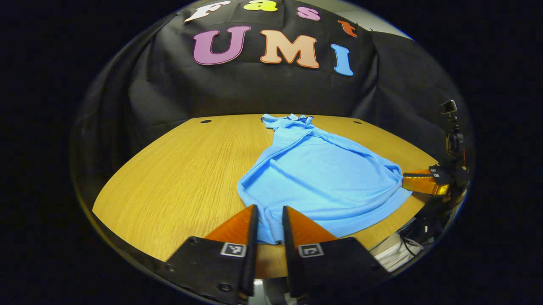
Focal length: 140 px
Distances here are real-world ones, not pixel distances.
the spot at <279, 210> to the spot at <351, 76> straight line: 36.3 inches
camera depth of the spot at <351, 76>: 23.4 inches
the spot at <359, 160> distance from the spot at <336, 210>: 7.2 inches
the spot at <279, 210> distance from viewpoint: 6.1 inches
the spot at <264, 153> camera depth: 10.7 inches
the spot at <303, 190> camera range: 7.5 inches
